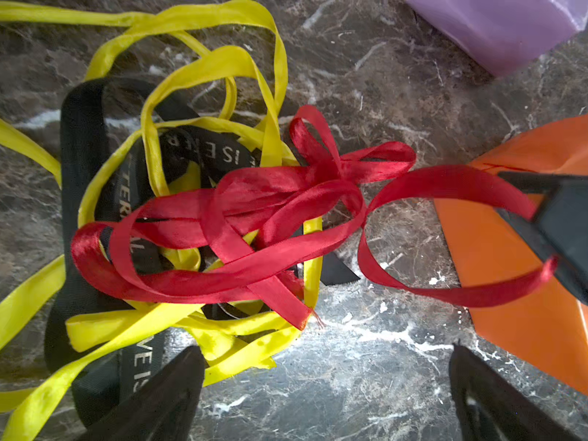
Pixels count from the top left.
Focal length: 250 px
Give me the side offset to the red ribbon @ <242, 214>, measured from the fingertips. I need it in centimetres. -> 5.9 centimetres left.
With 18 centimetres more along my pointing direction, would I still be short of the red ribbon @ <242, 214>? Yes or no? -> No.
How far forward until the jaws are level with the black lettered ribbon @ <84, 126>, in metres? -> About 0.101 metres.
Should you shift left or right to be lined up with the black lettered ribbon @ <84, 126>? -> Left.
